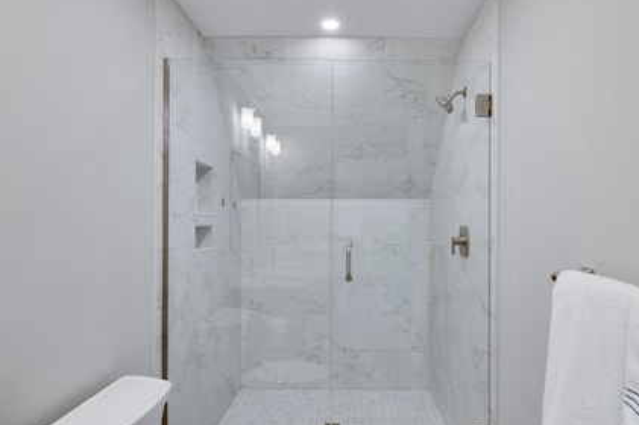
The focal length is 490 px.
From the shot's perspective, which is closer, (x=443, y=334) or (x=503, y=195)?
(x=503, y=195)

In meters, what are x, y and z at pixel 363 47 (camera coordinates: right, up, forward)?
(0.28, 1.02, 3.07)

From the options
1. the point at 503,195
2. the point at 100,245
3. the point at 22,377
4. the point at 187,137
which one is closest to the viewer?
the point at 22,377

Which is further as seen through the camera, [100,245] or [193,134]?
[193,134]

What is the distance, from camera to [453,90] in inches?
100

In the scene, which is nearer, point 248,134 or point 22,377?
point 22,377

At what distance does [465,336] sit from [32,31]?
7.05 feet

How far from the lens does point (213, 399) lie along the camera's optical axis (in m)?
2.53

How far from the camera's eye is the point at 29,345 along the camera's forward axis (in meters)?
1.32

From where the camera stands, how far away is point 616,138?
3.89ft

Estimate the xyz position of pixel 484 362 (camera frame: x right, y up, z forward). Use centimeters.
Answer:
(76, -69, 220)

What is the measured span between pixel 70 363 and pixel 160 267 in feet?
2.46

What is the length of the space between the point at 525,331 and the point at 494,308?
314 millimetres

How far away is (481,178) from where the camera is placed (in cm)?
224

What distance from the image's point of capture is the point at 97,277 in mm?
1685

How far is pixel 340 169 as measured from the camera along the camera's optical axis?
258 cm

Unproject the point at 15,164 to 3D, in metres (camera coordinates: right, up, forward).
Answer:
(-0.77, 0.12, 1.28)

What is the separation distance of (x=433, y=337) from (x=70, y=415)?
6.01 feet

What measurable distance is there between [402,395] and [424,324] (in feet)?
1.41

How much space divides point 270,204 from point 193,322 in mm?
712

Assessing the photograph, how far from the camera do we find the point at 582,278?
1.15 m

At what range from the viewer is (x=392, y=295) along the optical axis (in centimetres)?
262

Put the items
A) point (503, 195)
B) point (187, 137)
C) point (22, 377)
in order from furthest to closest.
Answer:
point (187, 137)
point (503, 195)
point (22, 377)
